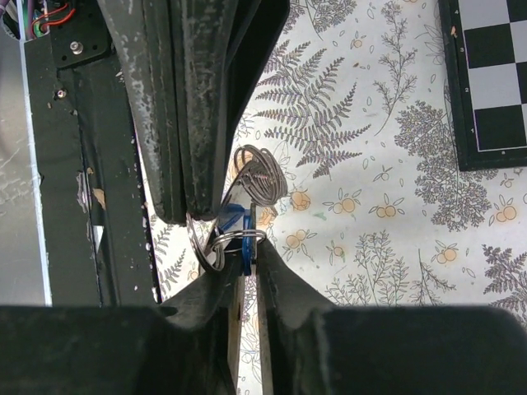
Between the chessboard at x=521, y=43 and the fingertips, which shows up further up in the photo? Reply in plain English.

In the photo, the chessboard at x=521, y=43 appears further up.

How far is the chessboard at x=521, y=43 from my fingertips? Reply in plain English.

roughly 12.0 inches

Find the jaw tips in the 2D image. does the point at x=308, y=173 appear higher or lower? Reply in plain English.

The point at x=308, y=173 is higher in the 2D image.

